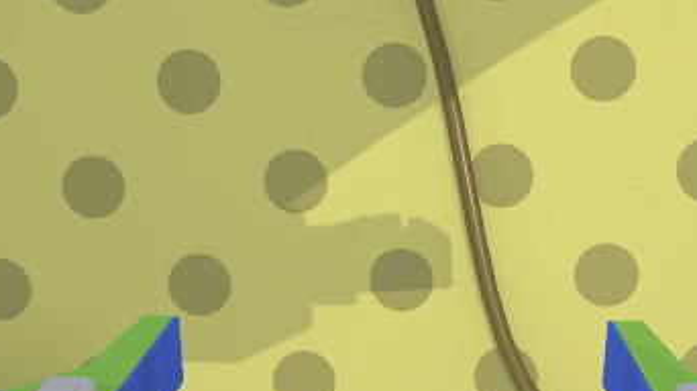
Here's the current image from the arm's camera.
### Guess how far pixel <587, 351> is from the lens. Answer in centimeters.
Around 22.1 cm.

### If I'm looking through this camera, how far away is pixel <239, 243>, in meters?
Around 0.234 m.

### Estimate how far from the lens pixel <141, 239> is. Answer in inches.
Around 9.4 in.

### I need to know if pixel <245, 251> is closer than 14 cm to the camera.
No.

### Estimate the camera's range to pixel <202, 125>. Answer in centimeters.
Around 23.0 cm.

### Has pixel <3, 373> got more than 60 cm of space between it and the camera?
No.

